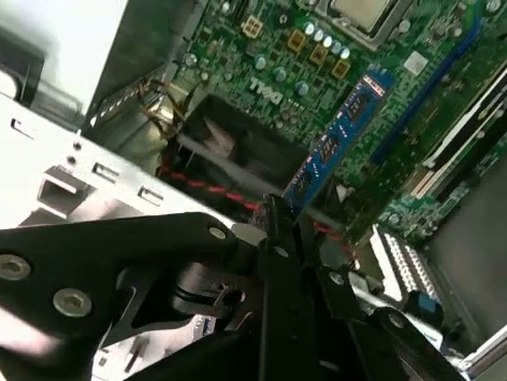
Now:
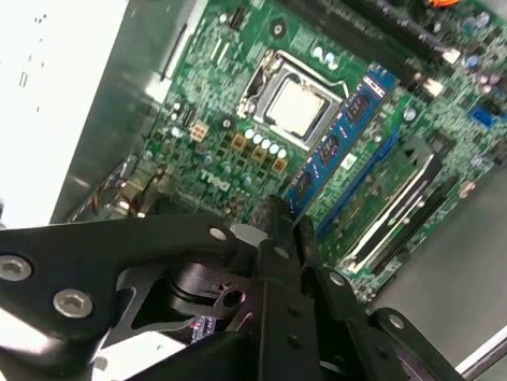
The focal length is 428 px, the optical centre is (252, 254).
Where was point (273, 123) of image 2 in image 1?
[337, 15]
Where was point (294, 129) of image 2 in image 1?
[361, 23]
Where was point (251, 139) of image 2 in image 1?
[312, 35]
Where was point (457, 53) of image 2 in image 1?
out of view
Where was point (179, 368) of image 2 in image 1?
on the gripper
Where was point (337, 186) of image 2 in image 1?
[403, 97]
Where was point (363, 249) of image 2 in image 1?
[446, 150]
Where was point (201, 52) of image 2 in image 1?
out of view
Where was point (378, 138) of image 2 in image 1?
[457, 32]
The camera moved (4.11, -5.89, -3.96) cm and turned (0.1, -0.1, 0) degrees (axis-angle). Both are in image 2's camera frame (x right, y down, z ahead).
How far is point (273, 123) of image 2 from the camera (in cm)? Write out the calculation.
Same point in image 1: (337, 15)
Lens distortion: small
Corrected for the turn = (337, 15) rotated by (-0.1, 0.1, 0) degrees = (338, 16)
Disparity in y = 16 - 123 = -107 px
Pixels from centre = 16 - 254 = -238 px
Depth = (focal length · move down - pixels from centre · move ahead) / disparity = (428 · (-5.89) - (-238) · (-3.96)) / (-107) = (-2520.92 - 942.48) / (-107) = -3463.4 / (-107) = 32.4 cm
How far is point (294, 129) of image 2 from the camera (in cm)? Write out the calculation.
Same point in image 1: (361, 23)
Lens distortion: small
Corrected for the turn = (361, 23) rotated by (-0.1, 0.1, 0) degrees = (362, 24)
Disparity in y = 24 - 129 = -105 px
Pixels from centre = 24 - 254 = -230 px
Depth = (focal length · move down - pixels from centre · move ahead) / disparity = (428 · (-5.89) - (-230) · (-3.96)) / (-105) = (-2520.92 - 910.8) / (-105) = -3431.72 / (-105) = 32.7 cm
